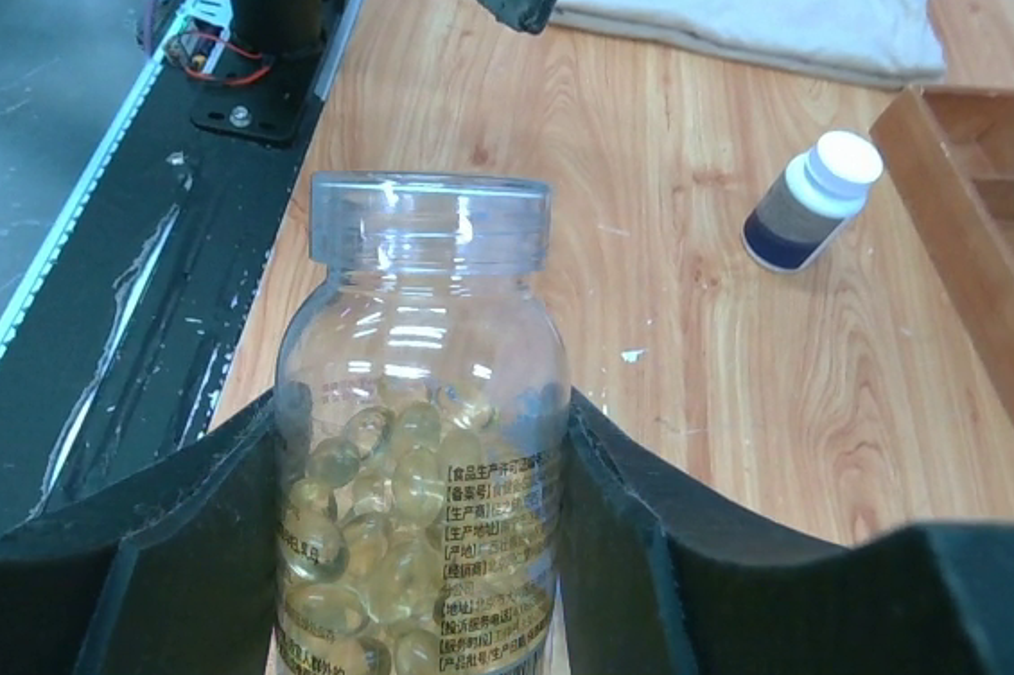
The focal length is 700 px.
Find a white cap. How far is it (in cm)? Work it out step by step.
Position in the image: (844, 162)
Endpoints: (817, 143), (872, 184)
Apparent size = sqrt((872 - 817)^2 + (184 - 143)^2) = 69 px
Physical size: about 3.8 cm
Depth = focal length * physical size / apparent size = 700 * 3.8 / 69 = 38.6 cm
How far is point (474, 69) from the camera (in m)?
0.53
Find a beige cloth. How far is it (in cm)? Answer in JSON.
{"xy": [772, 4], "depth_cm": 57.9}
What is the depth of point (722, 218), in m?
0.48
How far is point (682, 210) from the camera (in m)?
0.48
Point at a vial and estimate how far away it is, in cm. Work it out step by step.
Position in the image: (815, 198)
Endpoints: (756, 259), (868, 142)
Apparent size = sqrt((868 - 756)^2 + (259 - 142)^2) = 162 px
Physical size: about 9.4 cm
Depth = focal length * physical size / apparent size = 700 * 9.4 / 162 = 40.6 cm
